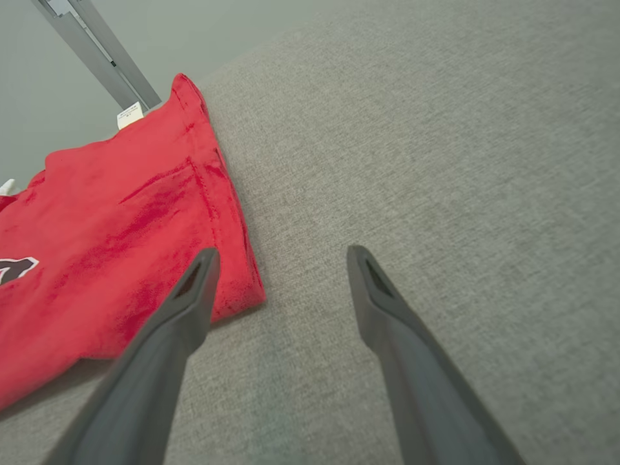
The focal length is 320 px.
quick q: the metal rail at [97, 52] farther from cam than the spot at pixel [482, 349]?
Answer: yes
So how far away from us is the spot at pixel [253, 155] in this picture, in inches? Tell me briefly.
Answer: Depth: 7.3 inches.
The spot at pixel [253, 155] and the metal rail at [97, 52]: distance, in inches? Tell me briefly.
Answer: About 20.0 inches.
